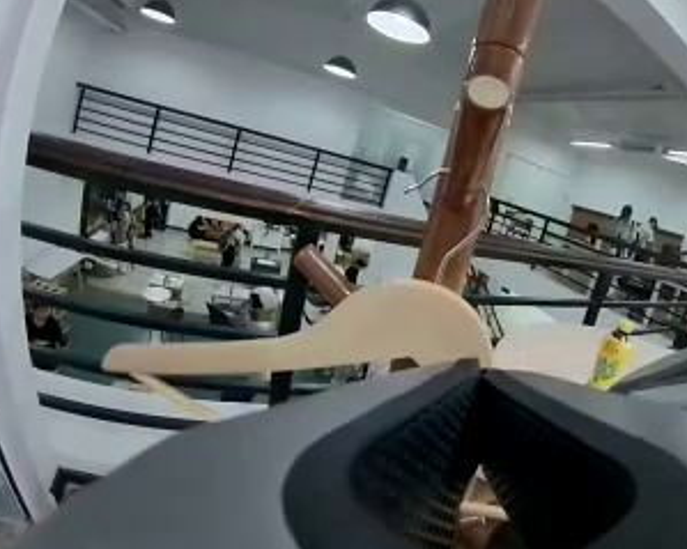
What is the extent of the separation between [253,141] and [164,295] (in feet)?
11.152

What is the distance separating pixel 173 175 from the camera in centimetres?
88.8

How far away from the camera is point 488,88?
0.325 feet

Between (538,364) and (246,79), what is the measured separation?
269.84 inches

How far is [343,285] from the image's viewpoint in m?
0.239

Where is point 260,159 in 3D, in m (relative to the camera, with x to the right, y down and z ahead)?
(-1.664, -2.128, 6.742)

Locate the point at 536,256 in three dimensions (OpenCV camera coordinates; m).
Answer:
(0.724, -0.049, 1.190)

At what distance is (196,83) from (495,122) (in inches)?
285.51

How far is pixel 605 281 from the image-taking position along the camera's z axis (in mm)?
1380

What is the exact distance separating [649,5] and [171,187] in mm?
1935

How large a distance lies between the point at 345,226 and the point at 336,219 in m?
0.033

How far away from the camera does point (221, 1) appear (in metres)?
5.178

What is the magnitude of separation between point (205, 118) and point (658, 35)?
6776mm

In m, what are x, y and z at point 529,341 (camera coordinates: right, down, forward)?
(0.535, 0.222, 0.945)

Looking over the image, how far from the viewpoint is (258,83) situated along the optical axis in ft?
20.030

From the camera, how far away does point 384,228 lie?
3.358ft

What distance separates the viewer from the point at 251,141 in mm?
6546

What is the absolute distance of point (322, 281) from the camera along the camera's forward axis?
24.0 centimetres
